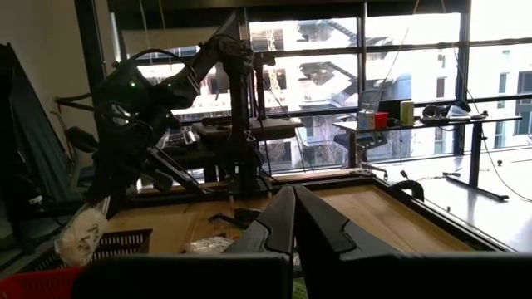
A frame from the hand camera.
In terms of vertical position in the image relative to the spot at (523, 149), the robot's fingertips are further down.
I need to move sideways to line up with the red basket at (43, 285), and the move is 316 millimetres to the left.
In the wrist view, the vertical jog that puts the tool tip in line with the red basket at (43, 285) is 240 millimetres down.
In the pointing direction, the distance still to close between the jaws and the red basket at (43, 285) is 174 millimetres.
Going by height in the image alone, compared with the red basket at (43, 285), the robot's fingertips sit higher.
